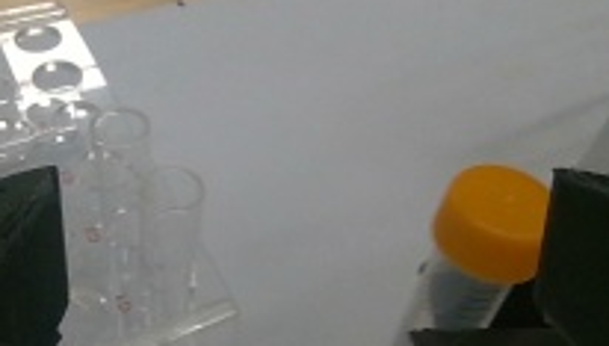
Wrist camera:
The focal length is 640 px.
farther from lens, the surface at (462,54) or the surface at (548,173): the surface at (462,54)
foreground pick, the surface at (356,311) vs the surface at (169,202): the surface at (169,202)
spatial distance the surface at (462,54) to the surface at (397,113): 77 mm
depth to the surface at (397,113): 351 mm
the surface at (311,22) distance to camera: 399 mm
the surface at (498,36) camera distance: 421 mm
